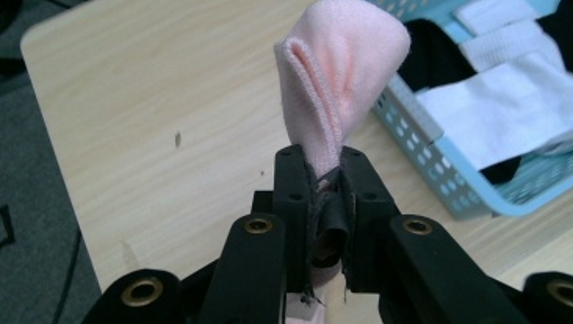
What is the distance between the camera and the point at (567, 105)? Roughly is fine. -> It's 278 millimeters away.
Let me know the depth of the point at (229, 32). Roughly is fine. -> 366 millimeters from the camera.
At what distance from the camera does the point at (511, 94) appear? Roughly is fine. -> 290 millimeters from the camera.
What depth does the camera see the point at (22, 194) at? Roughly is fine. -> It's roughly 1007 millimeters from the lens.
